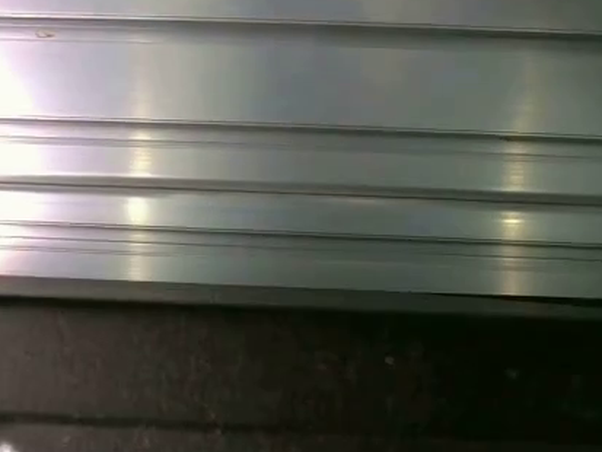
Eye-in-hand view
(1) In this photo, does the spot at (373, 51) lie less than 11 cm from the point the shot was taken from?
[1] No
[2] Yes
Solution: [1] No
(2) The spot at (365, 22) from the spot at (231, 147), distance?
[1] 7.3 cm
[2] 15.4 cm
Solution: [1] 7.3 cm
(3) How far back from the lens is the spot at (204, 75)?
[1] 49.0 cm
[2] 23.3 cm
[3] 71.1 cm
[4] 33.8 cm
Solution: [2] 23.3 cm
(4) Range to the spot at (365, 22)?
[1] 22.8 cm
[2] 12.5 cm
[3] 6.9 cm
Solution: [1] 22.8 cm
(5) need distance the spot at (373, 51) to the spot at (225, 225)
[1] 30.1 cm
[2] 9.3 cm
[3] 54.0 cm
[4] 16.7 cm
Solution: [2] 9.3 cm
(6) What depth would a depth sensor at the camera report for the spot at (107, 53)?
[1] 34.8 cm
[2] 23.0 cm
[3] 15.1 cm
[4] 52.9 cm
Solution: [2] 23.0 cm
